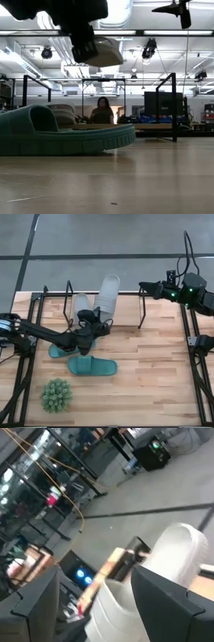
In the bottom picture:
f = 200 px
gripper lateral delta to the held slide located at (x=175, y=553): 4 in to the right
gripper approach distance the held slide located at (x=175, y=553): 5 in
